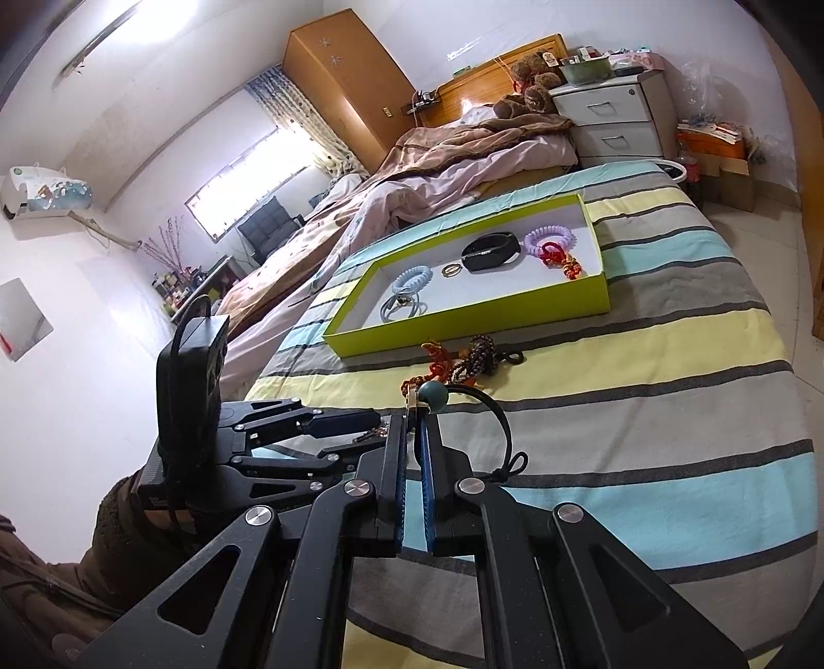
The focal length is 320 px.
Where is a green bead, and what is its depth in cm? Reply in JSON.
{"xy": [433, 393], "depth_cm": 13.0}
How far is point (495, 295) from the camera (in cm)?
27.8
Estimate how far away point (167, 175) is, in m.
2.018
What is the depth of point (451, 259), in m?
0.371
